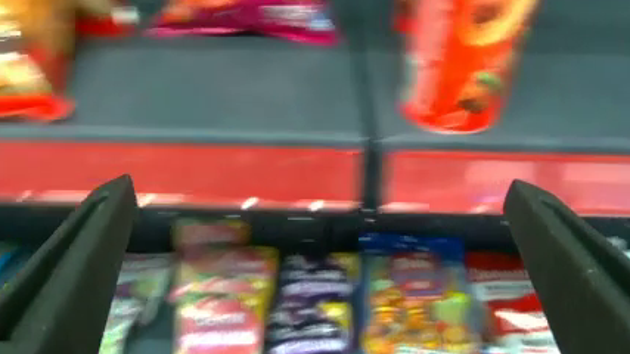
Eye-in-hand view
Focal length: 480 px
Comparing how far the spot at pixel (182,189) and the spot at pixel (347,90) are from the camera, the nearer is the spot at pixel (182,189).
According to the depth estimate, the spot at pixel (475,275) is 72 cm from the camera.
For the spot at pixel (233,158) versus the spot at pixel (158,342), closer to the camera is the spot at pixel (233,158).
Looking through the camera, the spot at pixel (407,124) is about 34 cm away.
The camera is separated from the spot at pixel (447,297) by 68 cm.
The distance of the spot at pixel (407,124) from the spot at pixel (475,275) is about 45 cm.
